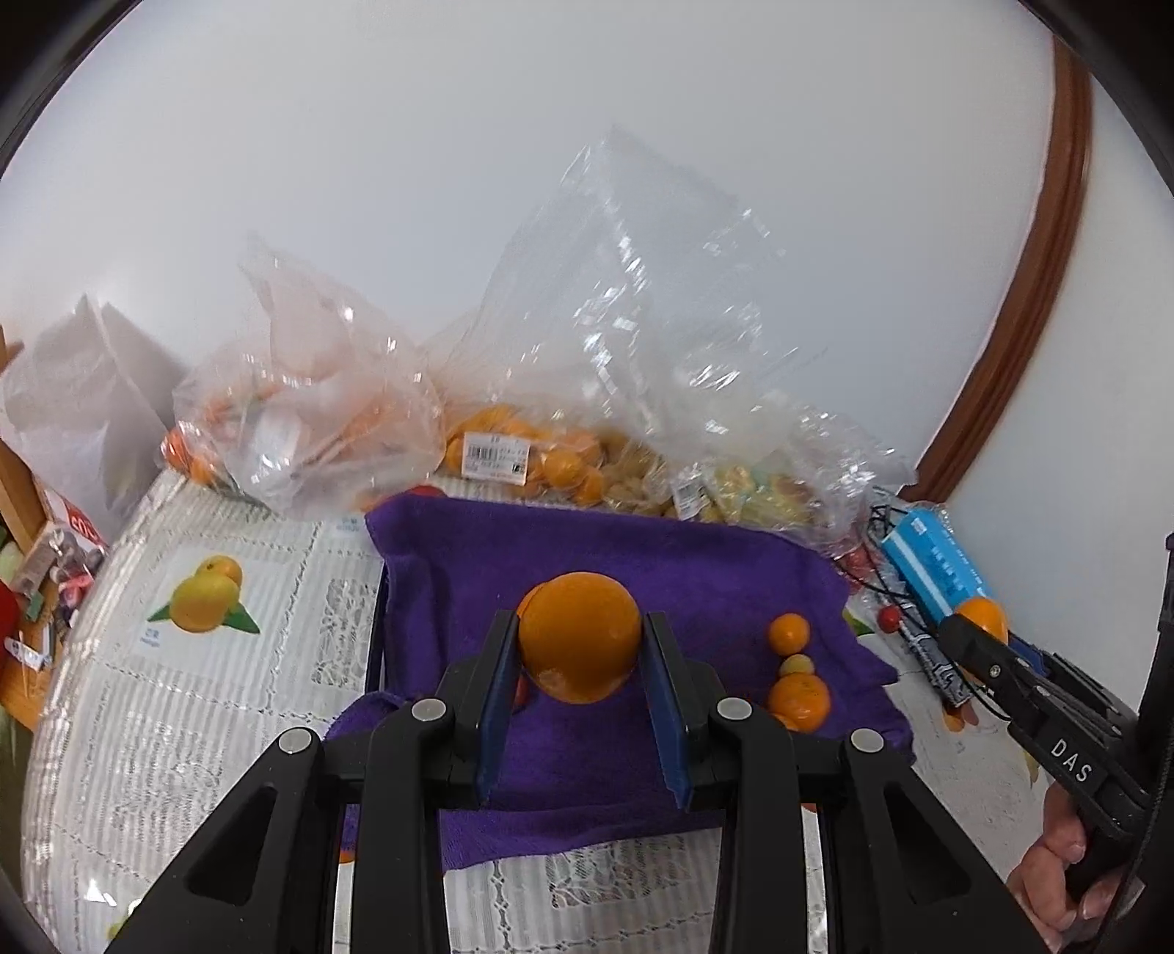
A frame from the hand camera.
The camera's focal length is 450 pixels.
### Hey, can you tell me if the round orange fruit located at (580, 621) is narrower than 2 inches? Answer yes or no.
yes

### To get to the purple towel located at (580, 770), does the round orange fruit located at (580, 621) need to travel up or down in the frame?
down

### Moving the round orange fruit located at (580, 621) so it sits at the purple towel located at (580, 770): farther from the camera, or closer to the camera?
farther

